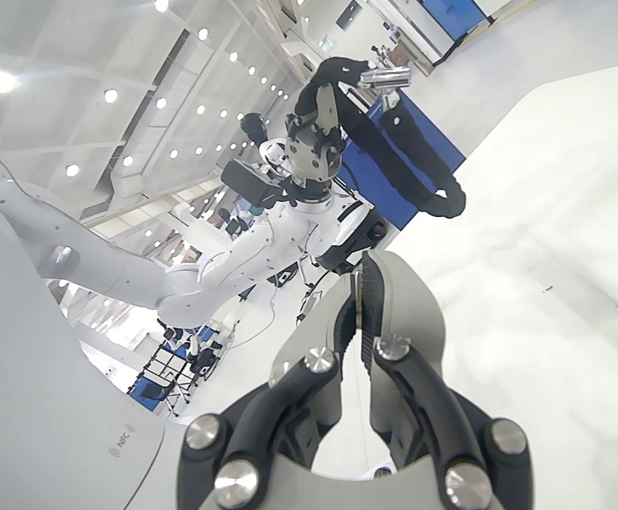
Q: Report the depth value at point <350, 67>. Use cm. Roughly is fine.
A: 34 centimeters
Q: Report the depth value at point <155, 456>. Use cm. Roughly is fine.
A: 34 centimeters
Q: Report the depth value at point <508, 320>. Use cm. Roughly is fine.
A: 33 centimeters
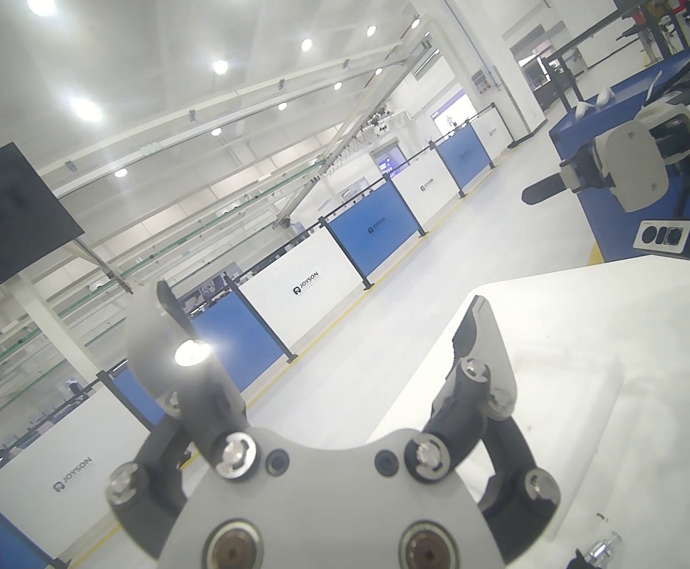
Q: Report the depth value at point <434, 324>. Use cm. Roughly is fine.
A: 199 centimeters
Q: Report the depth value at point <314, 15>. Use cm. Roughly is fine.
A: 453 centimeters
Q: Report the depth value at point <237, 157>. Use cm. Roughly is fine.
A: 632 centimeters
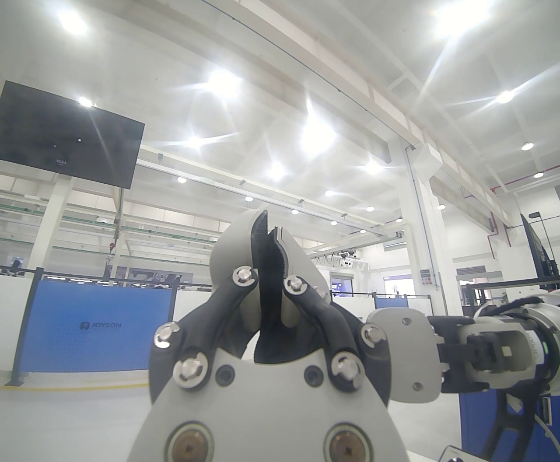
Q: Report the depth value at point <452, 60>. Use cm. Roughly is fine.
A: 375 centimeters
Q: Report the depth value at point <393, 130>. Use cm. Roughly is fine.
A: 513 centimeters
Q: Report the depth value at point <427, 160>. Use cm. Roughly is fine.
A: 553 centimeters
